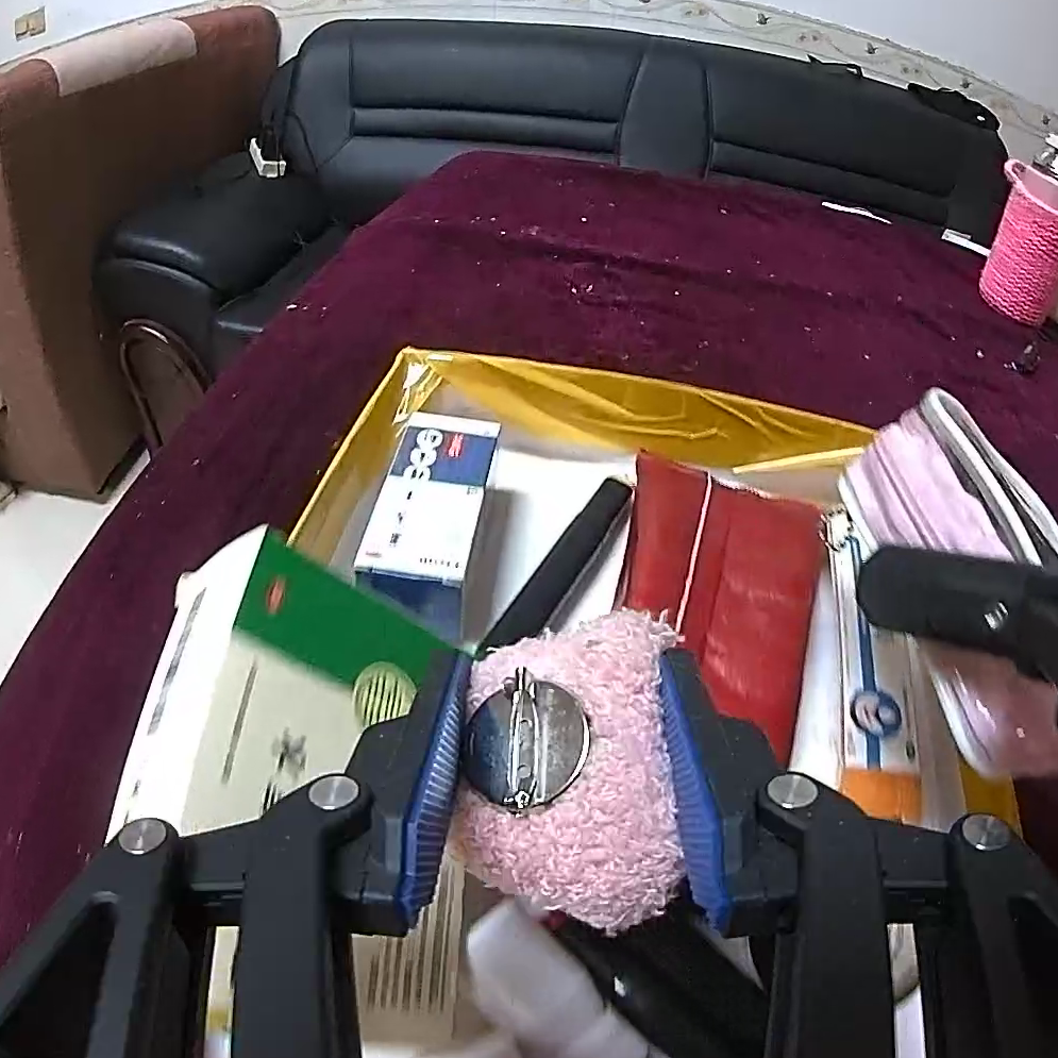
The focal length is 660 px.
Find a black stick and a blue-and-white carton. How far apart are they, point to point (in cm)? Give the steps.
Black stick: at (567, 558), depth ~ 22.6 cm
Blue-and-white carton: at (429, 505), depth ~ 21.0 cm
Difference across the image ~ 4.9 cm
Depth difference = 22.6 - 21.0 = 1.6 cm
Straight-line distance = sqrt(difference across the image**2 + depth difference**2) = sqrt(4.9**2 + 1.6**2) = 5.2 cm
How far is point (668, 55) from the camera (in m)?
1.208
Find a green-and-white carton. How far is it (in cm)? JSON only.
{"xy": [312, 665], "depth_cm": 12.6}
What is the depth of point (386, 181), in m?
1.280
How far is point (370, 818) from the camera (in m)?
0.075
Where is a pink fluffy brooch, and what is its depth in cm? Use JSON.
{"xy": [609, 835], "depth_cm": 9.8}
